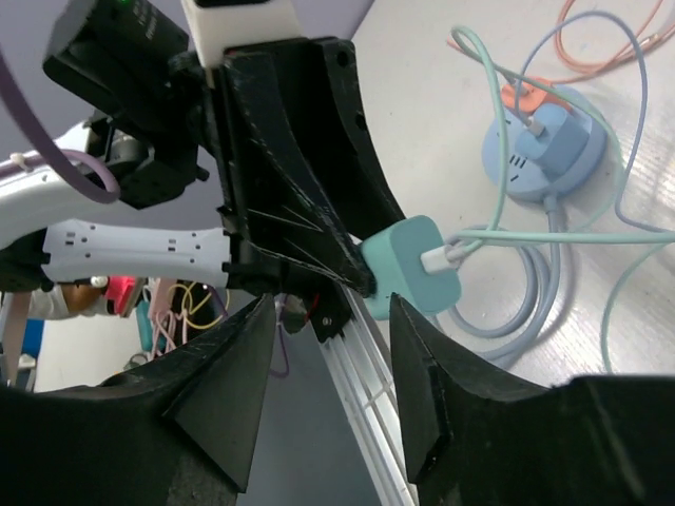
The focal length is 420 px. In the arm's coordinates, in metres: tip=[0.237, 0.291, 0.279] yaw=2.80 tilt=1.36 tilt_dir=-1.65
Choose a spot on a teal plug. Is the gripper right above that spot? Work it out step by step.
Teal plug: pixel (392, 253)
Going straight down, the gripper lands at: (613, 356)
Error right in the image: about 0.001 m
Error up in the image: about 0.026 m
Image right, in the arm's axes = (cos(yaw), sin(yaw)) = (cos(2.80), sin(2.80)) = (-0.942, 0.335)
Image up, in the arm's axes = (-sin(yaw), cos(yaw)) = (-0.335, -0.942)
Move = error right * image right + error up * image up = 0.001 * (-0.942, 0.335) + 0.026 * (-0.335, -0.942) = (-0.010, -0.024) m
Goal = tip + move = (0.237, 0.291) + (-0.010, -0.024) = (0.227, 0.267) m
Length of the move = sqrt((-0.010)^2 + (-0.024)^2) = 0.026 m
Lined up (within 0.02 m)? 0.026 >= 0.02, so no
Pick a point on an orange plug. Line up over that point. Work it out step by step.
Orange plug: pixel (533, 97)
Going straight down, the gripper lands at: (613, 356)
Error right in the image: about 0.008 m, after correcting for the viewing angle (in raw pixels, the point is left of the landing spot)
Error up in the image: about 0.195 m
Image right, in the arm's axes = (cos(yaw), sin(yaw)) = (cos(2.80), sin(2.80)) = (-0.942, 0.335)
Image up, in the arm's axes = (-sin(yaw), cos(yaw)) = (-0.335, -0.942)
Move = error right * image right + error up * image up = 0.008 * (-0.942, 0.335) + 0.195 * (-0.335, -0.942) = (-0.073, -0.181) m
Goal = tip + move = (0.237, 0.291) + (-0.073, -0.181) = (0.164, 0.110) m
Length of the move = sqrt((-0.073)^2 + (-0.181)^2) = 0.195 m
Lined up before the move (within 0.02 m)? 0.195 >= 0.02, so no
